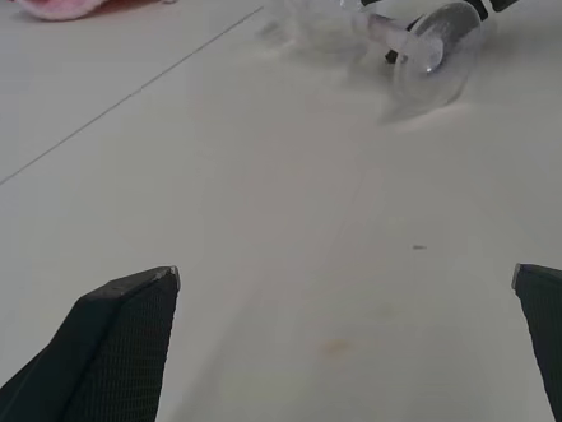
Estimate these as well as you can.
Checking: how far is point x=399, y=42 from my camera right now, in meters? 0.311
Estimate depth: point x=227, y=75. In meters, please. 0.373
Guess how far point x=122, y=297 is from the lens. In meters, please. 0.079
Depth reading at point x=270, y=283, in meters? 0.210
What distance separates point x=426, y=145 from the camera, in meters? 0.285
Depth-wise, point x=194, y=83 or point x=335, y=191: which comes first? point x=335, y=191
